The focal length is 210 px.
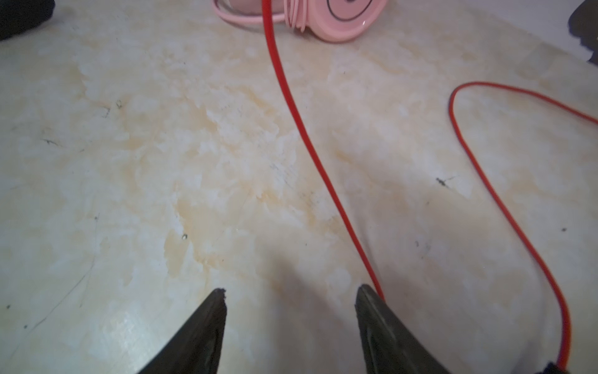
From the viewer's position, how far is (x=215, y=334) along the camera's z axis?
0.08 metres

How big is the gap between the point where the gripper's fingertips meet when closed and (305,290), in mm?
48

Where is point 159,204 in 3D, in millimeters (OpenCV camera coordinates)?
(-98, 19, 157)

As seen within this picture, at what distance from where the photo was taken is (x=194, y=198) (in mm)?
161

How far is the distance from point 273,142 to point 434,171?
142 millimetres

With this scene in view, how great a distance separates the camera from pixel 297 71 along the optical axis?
0.748 ft

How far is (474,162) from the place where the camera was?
18.5cm

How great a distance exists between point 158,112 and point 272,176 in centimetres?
12.4

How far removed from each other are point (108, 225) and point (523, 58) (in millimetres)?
463

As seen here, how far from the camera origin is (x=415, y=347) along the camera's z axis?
0.06 meters

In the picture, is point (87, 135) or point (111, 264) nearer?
point (111, 264)

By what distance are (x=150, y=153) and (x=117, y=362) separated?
0.432ft

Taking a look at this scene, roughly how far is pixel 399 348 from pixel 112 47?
1.102ft

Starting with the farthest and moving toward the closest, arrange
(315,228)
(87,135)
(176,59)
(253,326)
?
(176,59), (87,135), (315,228), (253,326)

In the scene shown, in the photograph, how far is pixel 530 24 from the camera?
0.30 meters

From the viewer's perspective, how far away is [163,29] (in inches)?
9.80

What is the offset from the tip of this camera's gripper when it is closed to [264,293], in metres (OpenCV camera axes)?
(-0.015, 0.020, 0.041)

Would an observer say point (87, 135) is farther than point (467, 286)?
Yes

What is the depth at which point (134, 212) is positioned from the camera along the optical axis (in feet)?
0.51

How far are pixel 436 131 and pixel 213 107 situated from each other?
21.5 cm

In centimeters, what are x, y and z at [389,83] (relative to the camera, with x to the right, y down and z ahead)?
(10.8, -9.4, 22.7)

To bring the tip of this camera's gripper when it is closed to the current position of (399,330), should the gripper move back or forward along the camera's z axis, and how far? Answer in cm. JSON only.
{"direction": "back", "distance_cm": 2.8}

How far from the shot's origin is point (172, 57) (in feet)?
0.75

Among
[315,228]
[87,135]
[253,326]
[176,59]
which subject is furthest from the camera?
[176,59]

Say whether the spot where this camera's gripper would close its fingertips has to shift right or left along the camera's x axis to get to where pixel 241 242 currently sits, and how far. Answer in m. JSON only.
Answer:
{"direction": "left", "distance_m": 0.034}

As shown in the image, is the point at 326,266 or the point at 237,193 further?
the point at 237,193

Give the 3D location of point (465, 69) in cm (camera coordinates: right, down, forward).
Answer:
(20.4, -11.7, 24.3)
